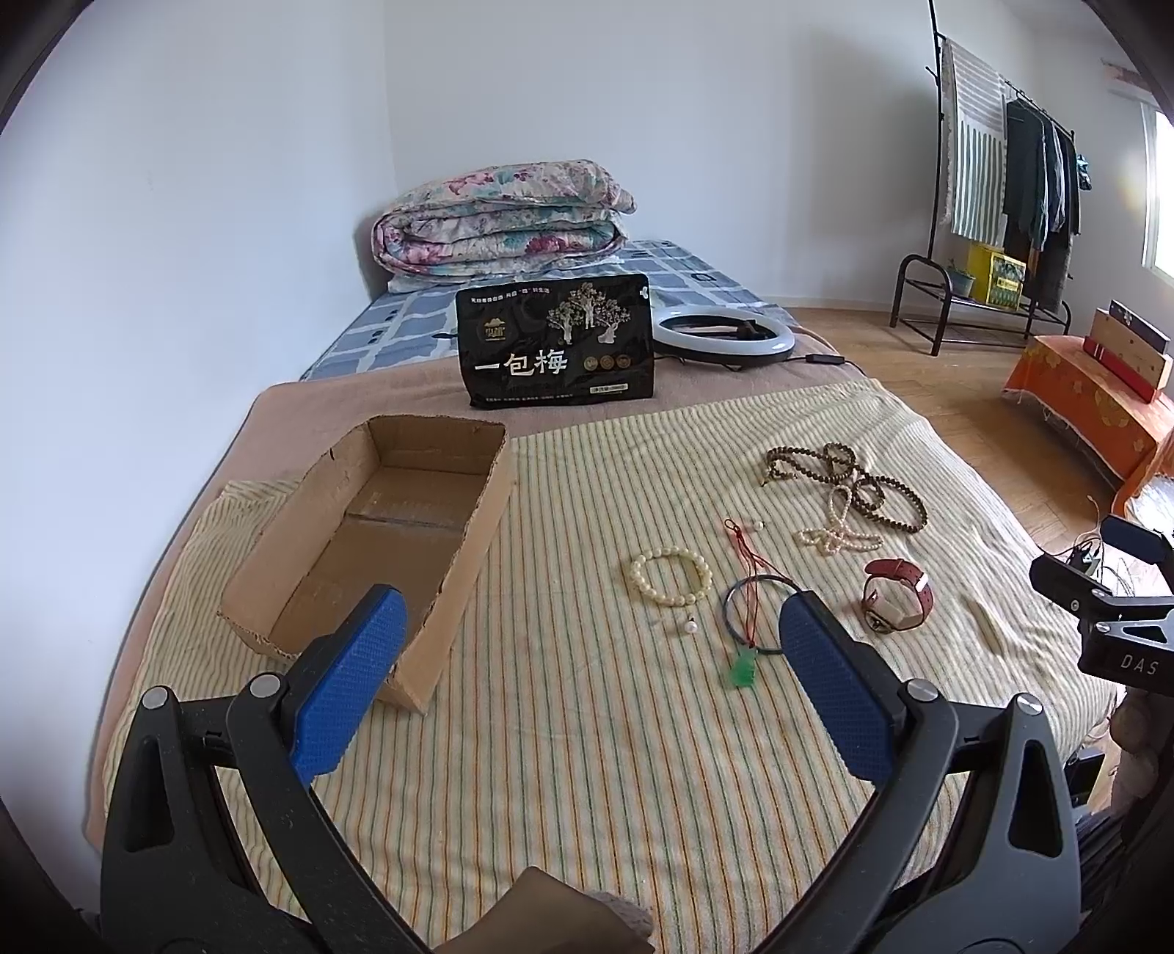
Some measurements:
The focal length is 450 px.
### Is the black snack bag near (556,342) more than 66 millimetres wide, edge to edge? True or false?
True

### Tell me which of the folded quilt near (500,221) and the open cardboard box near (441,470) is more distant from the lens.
The folded quilt.

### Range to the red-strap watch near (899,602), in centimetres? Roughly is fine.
Maybe 29 centimetres.

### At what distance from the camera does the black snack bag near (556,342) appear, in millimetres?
I'd say 532 millimetres.

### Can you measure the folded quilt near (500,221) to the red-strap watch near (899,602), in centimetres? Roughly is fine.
My estimate is 124 centimetres.

